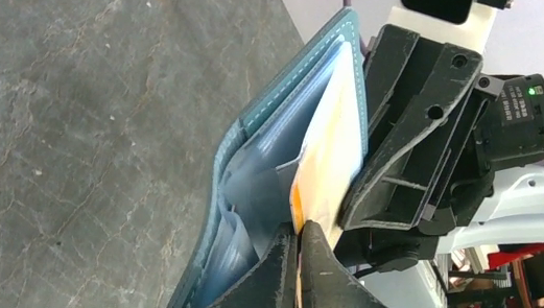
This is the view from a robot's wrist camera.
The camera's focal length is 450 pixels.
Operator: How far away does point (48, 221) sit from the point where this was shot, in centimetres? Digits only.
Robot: 26.9
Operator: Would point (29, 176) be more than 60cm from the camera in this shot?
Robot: nope
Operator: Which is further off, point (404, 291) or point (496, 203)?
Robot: point (404, 291)
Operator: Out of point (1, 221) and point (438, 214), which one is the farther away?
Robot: point (438, 214)
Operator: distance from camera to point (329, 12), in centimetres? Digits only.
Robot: 67.8
